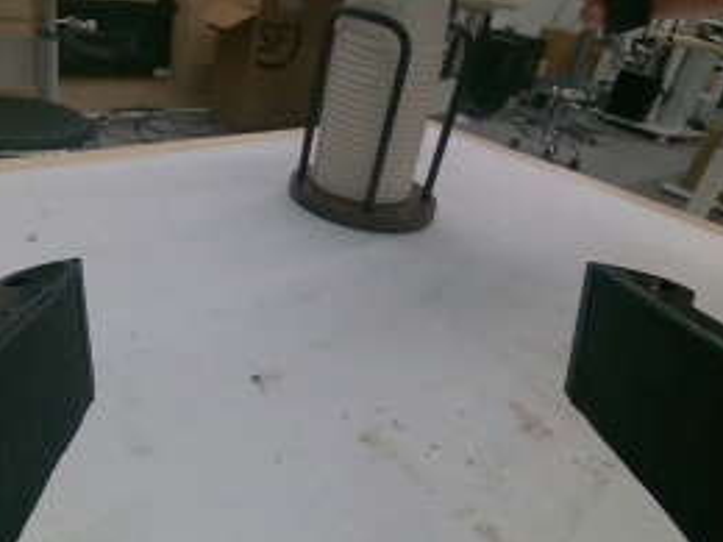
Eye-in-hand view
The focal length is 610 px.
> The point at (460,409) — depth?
0.3 m.
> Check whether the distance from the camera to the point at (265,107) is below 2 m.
No.
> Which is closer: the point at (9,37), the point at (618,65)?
The point at (9,37).
